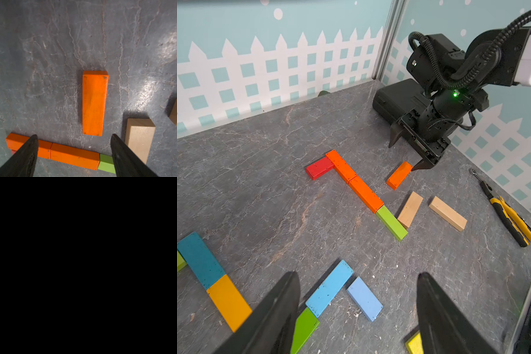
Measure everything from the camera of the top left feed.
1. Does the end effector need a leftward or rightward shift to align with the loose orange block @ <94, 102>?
right
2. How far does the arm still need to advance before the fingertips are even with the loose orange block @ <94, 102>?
1.7 in
